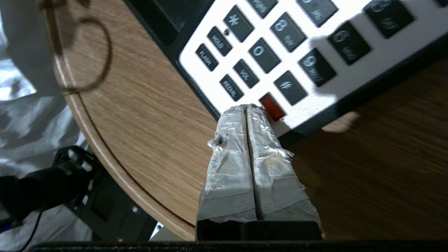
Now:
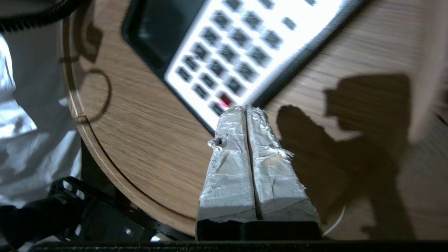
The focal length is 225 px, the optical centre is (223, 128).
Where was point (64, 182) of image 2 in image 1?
[69, 151]
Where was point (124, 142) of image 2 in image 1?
[125, 132]
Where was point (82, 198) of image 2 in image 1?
[88, 170]
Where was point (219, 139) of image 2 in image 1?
on the gripper
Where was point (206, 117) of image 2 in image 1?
hidden
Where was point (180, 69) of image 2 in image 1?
[201, 48]
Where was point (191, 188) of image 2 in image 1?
hidden
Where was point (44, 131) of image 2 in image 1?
[46, 95]
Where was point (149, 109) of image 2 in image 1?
[156, 94]
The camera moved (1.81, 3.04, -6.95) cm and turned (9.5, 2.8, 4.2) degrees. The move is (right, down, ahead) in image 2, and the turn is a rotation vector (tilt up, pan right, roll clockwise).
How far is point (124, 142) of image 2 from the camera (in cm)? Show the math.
In image 1: (125, 132)
Lens distortion: small
Without the rotation = (125, 132) rotated by (-9.5, -2.8, -4.2) degrees = (111, 178)
Shift in y = 178 - 142 = 36 px
Pixels from centre = 178 - 128 = 50 px
Depth = (focal length × move down - pixels from centre × move ahead) / shift = (225 × 3.04 - 50 × (-6.95)) / 36 = (684 - (-347.5)) / 36 = 1031.5 / 36 = 28.7 cm
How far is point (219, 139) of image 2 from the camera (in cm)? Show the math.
In image 1: it moves with the camera, so can't triangulate
Estimated depth ≈ 10.0 cm
